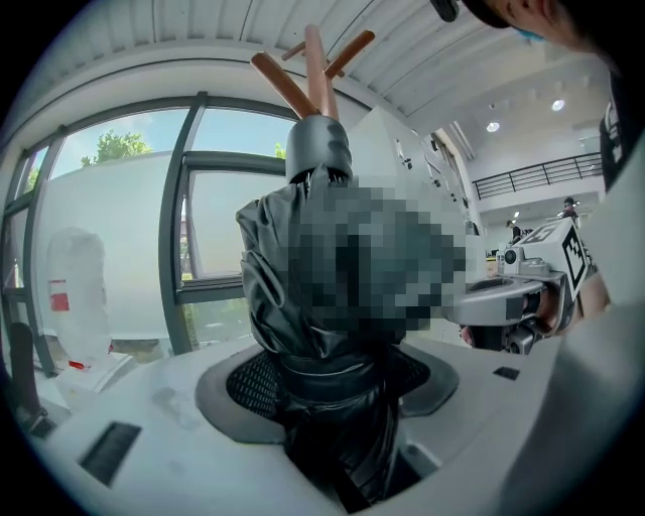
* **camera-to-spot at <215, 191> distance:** 33 inches.
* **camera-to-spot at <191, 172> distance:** 28 inches.
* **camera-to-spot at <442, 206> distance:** 26 inches.
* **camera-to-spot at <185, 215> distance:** 30 inches.
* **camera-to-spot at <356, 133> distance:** 25 inches.
